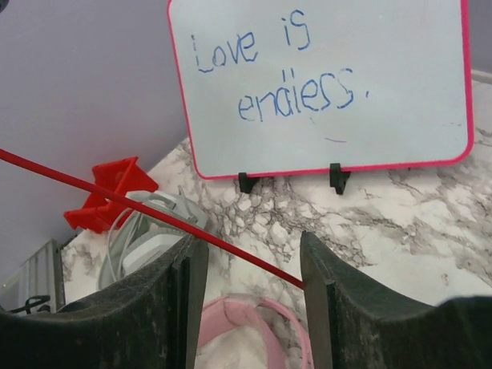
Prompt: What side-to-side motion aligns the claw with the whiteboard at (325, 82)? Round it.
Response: right: 8 cm

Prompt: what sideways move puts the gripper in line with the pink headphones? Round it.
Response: left: 3 cm

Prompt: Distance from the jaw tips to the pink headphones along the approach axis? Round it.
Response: 7 cm

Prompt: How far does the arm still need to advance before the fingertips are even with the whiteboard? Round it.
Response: 31 cm

